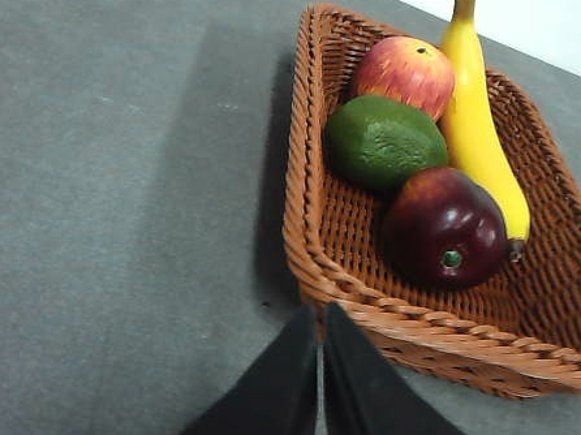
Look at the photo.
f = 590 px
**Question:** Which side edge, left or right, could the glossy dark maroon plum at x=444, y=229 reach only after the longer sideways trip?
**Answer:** Left.

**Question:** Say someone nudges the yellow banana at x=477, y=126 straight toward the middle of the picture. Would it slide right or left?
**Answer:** Left.

